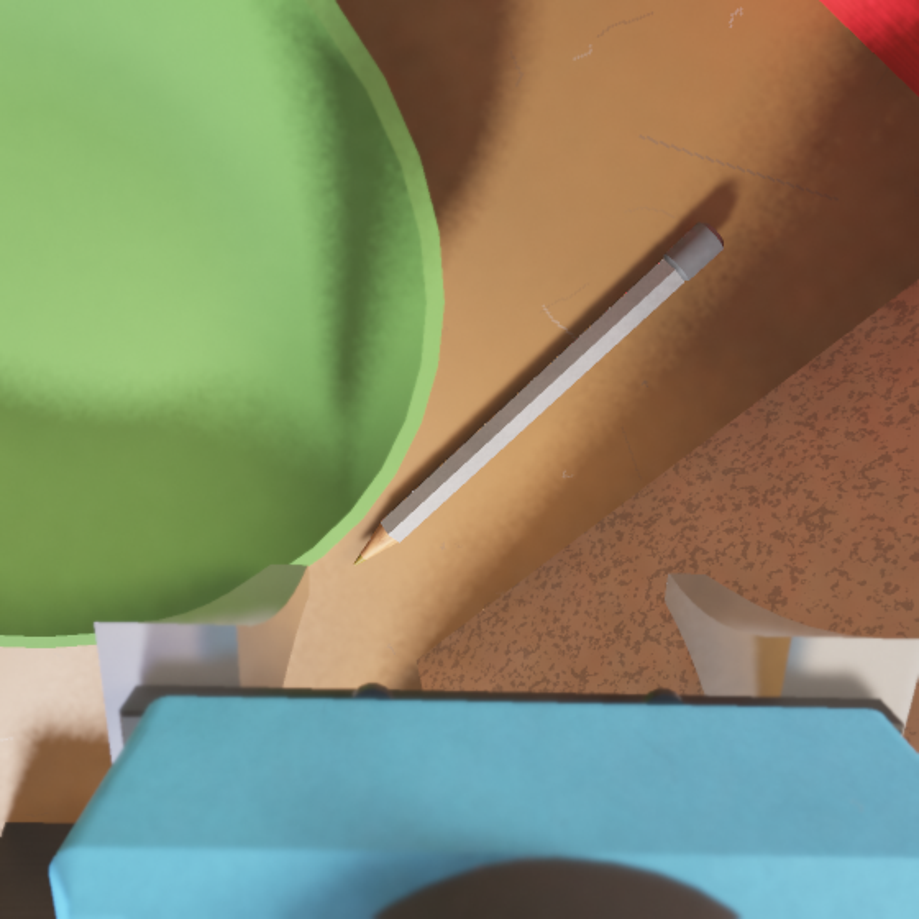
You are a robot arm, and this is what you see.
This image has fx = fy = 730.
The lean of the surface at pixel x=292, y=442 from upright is 45°.
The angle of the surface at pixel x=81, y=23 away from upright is 65°.
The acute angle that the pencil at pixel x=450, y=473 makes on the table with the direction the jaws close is 45°.
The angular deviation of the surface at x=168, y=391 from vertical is 90°.
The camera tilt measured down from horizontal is 55°.
